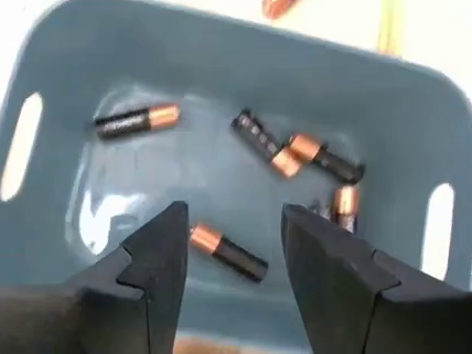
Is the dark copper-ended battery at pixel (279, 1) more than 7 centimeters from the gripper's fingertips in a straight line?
Yes.
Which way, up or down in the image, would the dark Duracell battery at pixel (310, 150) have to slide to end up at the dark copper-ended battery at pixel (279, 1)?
up
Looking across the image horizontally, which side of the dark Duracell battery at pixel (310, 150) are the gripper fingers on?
left
